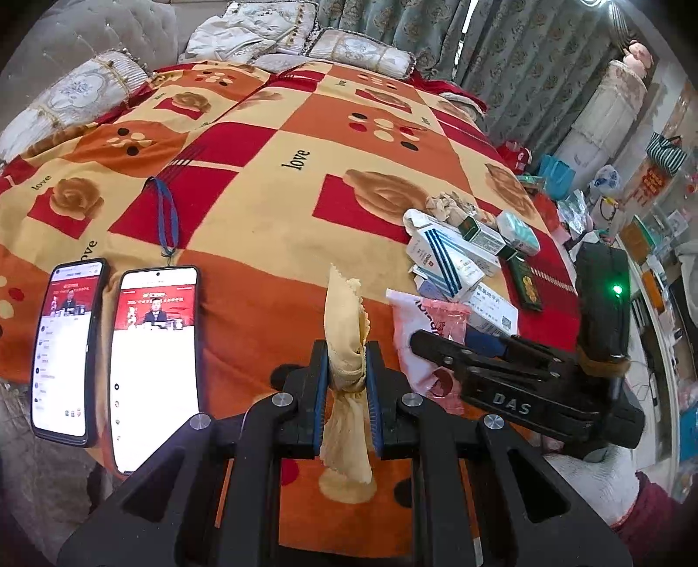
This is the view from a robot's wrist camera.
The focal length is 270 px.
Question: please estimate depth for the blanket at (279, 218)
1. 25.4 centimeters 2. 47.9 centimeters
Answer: 1.

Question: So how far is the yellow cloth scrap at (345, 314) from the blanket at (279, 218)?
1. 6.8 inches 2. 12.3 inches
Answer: 1.

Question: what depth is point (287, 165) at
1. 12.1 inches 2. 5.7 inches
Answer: 1.

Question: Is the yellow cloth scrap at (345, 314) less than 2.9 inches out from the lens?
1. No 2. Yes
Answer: 1.

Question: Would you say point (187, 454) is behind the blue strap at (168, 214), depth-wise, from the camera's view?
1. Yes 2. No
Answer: 2.

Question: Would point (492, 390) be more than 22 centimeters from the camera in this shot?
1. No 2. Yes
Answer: 1.

